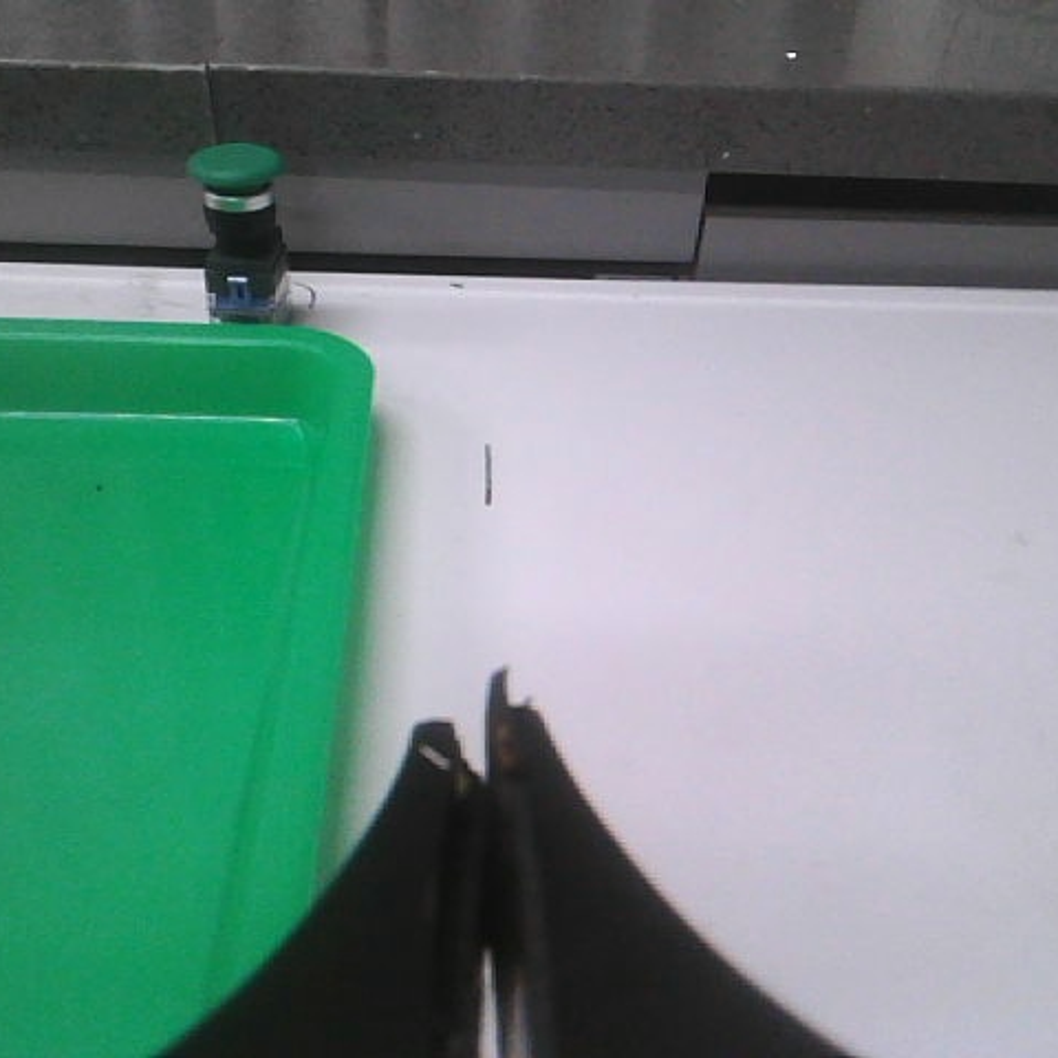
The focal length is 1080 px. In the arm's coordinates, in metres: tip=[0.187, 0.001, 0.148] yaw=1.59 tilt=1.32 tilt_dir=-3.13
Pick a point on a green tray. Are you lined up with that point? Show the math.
Green tray: at (58, 545)
Going straight down, the gripper lands: below the picture
Error right in the picture ≈ -0.135 m
Error up in the picture ≈ 0.206 m
Picture right, in the arm's axes = (cos(yaw), sin(yaw)) = (cos(1.59), sin(1.59)) = (-0.019, 1.000)
Picture up, in the arm's axes = (-sin(yaw), cos(yaw)) = (-1.000, -0.019)
Move = error right × picture right + error up × picture up = -0.135 × (-0.019, 1.000) + 0.206 × (-1.000, -0.019) = (-0.203, -0.139) m
New position = tip + move = (0.187, 0.001) + (-0.203, -0.139) = (-0.016, -0.138) m
Distance to move = √((-0.203)² + (-0.139)²) = 0.246 m
Lined up (within 0.02 m)? 0.246 ≥ 0.02, so no
